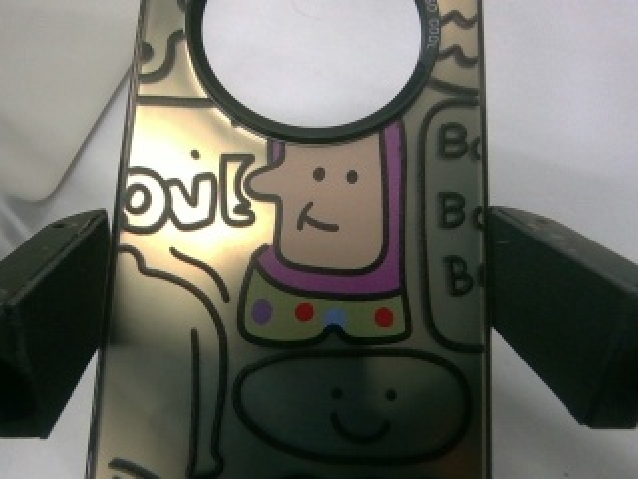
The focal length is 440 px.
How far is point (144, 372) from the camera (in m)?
0.081
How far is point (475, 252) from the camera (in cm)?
8.0
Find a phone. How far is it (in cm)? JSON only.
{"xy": [296, 350], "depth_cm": 8.1}
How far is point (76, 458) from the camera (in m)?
0.214
